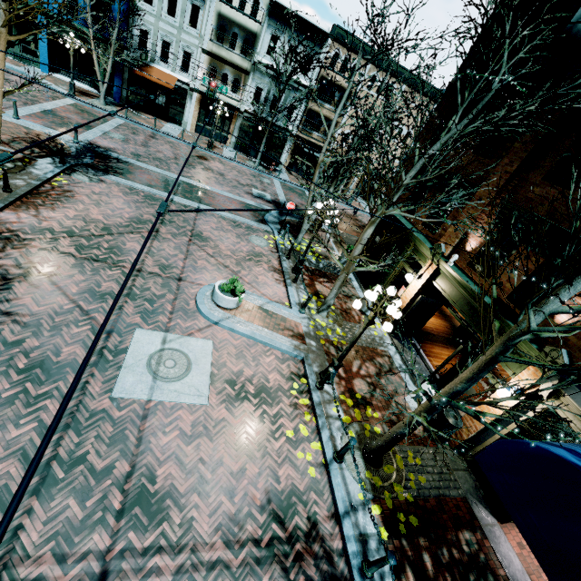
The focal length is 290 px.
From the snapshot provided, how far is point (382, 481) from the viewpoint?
7.06 metres

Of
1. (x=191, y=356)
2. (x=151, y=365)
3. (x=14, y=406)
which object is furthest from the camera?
(x=191, y=356)

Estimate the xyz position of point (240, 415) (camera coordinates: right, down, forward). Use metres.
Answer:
(-1.23, 3.05, 7.09)

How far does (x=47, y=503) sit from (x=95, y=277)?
19.3 feet

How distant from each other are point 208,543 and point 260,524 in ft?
3.30

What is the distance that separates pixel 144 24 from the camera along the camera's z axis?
21984mm

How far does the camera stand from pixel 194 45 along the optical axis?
2311 cm

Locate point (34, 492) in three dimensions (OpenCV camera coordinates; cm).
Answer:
(-411, 324, 466)

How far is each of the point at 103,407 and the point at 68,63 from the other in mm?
30338

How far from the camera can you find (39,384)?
19.3 ft

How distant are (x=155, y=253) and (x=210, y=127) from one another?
69.7 ft

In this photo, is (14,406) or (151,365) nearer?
(14,406)

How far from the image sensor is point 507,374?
45.8ft

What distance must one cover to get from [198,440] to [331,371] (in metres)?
3.77

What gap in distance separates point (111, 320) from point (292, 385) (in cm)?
527

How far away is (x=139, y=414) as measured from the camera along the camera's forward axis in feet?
20.3

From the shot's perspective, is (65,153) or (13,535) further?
(65,153)

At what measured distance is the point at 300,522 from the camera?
5.82 m

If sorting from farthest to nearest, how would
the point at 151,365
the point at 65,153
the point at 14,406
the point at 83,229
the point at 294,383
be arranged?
the point at 65,153 → the point at 83,229 → the point at 294,383 → the point at 151,365 → the point at 14,406

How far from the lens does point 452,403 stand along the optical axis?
577cm

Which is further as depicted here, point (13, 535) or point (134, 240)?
point (134, 240)

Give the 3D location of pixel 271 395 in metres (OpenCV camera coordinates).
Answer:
(-0.51, 2.86, 7.91)

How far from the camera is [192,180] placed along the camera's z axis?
17812 millimetres
